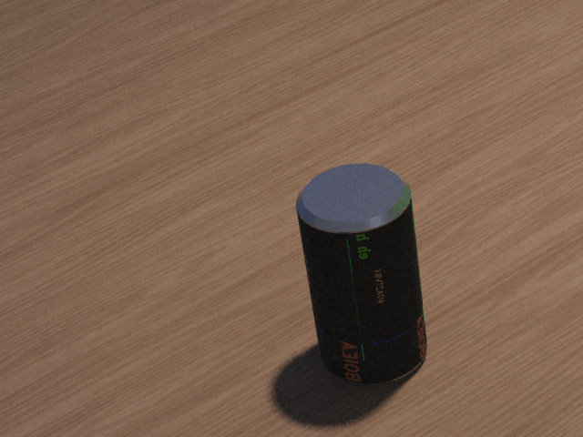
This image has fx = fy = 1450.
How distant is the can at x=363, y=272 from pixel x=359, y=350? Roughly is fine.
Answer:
approx. 6 centimetres
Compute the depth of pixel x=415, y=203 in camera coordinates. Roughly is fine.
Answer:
approx. 102 centimetres
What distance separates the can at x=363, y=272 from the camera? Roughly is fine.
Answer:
approx. 82 centimetres
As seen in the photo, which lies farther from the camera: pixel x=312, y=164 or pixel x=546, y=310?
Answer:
pixel x=312, y=164
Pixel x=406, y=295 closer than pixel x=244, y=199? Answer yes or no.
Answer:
yes
